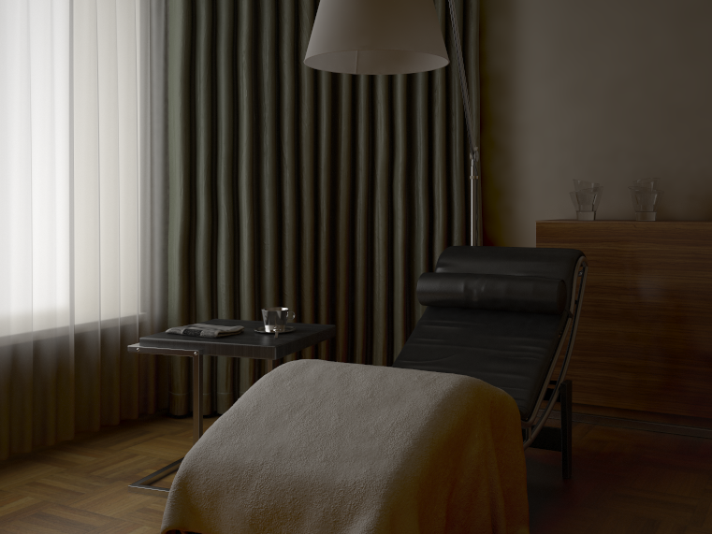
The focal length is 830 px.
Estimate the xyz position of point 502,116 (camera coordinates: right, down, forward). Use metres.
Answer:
(0.77, -0.78, 4.24)

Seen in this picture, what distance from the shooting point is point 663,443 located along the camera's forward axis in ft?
11.1

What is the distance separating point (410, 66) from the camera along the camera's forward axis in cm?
271

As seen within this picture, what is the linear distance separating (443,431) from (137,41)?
2420 mm

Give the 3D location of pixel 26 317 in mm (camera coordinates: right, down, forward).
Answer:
(-1235, 186, 3160)

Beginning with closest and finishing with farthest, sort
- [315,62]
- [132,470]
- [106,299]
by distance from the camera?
[315,62], [132,470], [106,299]

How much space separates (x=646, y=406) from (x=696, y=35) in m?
1.72

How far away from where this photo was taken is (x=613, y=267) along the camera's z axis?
358cm

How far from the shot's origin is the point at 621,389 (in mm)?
3605

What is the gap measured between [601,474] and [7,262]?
2.29m

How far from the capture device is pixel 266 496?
195cm

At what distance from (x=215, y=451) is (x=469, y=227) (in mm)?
2328

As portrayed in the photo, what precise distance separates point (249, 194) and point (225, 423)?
1.77 metres

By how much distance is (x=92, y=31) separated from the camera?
3367mm

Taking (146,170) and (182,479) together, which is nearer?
(182,479)

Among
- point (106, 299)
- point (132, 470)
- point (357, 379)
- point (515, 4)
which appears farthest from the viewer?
point (515, 4)

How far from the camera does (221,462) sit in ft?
6.72

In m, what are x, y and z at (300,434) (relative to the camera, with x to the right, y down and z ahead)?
(-0.13, 0.41, 2.06)

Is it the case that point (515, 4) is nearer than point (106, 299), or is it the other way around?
point (106, 299)

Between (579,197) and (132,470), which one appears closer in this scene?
(132,470)

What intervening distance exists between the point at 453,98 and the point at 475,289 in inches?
52.3

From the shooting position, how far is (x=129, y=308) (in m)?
3.64

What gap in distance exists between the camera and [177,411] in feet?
12.5
